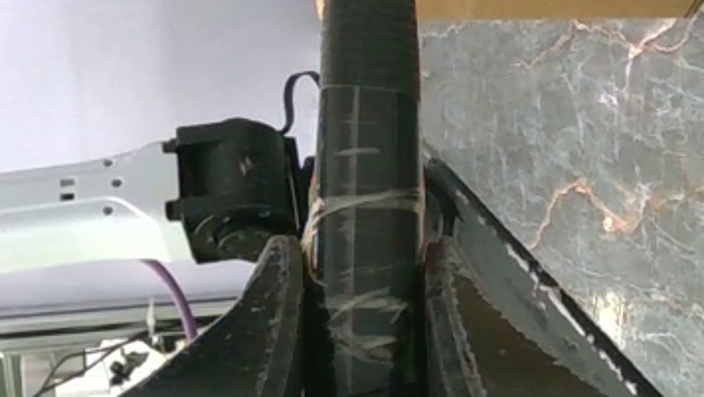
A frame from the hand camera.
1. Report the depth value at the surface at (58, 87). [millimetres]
814
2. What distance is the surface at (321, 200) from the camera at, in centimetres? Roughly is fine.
13
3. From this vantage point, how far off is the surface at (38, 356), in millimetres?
889
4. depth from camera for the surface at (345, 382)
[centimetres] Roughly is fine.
12
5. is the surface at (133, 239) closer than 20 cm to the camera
No.
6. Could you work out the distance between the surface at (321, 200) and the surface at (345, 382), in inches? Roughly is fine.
1
